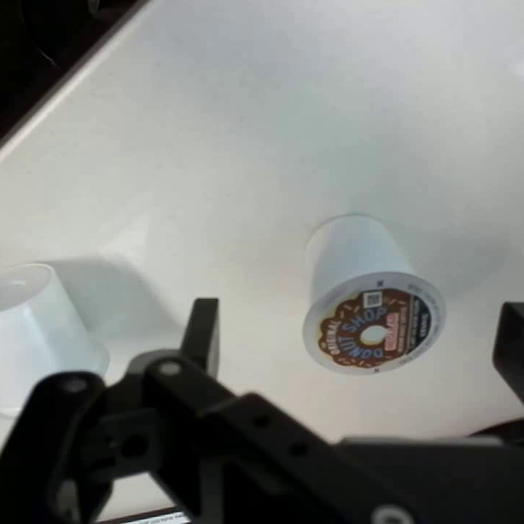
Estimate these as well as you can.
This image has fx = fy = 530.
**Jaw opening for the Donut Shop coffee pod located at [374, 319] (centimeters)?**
around 4.5cm

